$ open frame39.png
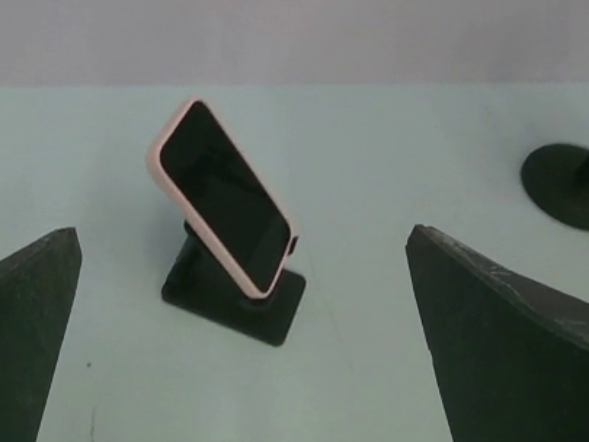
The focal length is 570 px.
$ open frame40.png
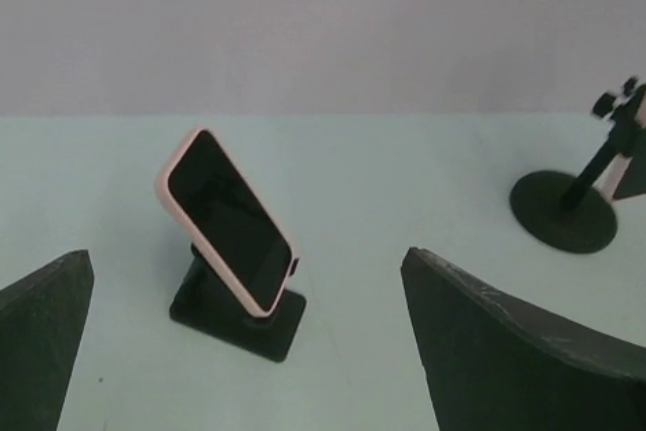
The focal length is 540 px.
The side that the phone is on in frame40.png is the left.
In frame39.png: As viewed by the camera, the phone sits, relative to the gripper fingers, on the left.
